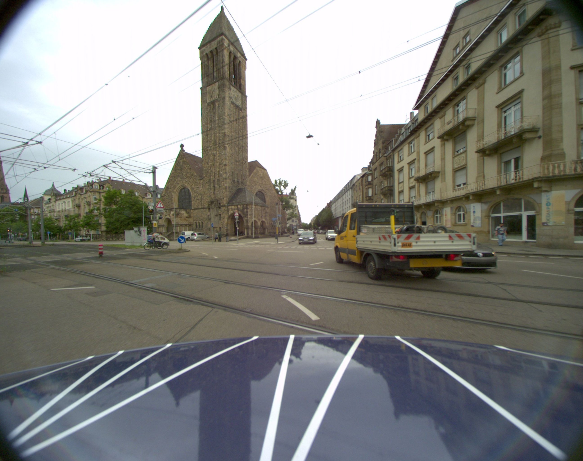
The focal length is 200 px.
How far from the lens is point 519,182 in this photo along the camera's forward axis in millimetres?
14438

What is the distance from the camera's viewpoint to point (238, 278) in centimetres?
705

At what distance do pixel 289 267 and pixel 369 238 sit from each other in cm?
410

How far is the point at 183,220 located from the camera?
44.0 metres

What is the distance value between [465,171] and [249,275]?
24.4 metres

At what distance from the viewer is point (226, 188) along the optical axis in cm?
4135

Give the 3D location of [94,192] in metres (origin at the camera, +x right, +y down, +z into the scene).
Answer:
(-66.12, -13.42, 68.45)

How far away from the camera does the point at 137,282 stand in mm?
6673

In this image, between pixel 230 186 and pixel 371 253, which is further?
pixel 230 186

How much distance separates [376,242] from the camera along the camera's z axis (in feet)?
19.4

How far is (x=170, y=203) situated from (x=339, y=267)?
52877 millimetres

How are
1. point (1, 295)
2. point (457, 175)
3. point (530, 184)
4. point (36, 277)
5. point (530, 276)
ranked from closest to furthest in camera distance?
point (1, 295), point (530, 276), point (36, 277), point (530, 184), point (457, 175)

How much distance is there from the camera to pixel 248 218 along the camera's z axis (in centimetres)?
3891

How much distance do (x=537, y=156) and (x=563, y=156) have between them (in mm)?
1244

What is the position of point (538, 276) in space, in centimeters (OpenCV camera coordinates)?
(815, 146, 679)

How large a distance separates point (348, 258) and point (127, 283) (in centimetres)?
743

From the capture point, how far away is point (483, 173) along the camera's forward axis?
18347 millimetres

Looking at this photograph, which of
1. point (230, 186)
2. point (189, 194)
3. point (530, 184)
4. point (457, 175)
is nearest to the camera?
point (530, 184)

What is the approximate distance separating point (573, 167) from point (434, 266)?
16308 millimetres

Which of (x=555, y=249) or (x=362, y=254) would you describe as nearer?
(x=362, y=254)

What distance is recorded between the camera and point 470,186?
19486 mm

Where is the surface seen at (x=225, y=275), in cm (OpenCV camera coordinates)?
(-243, 156, 744)

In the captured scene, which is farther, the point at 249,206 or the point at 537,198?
the point at 249,206
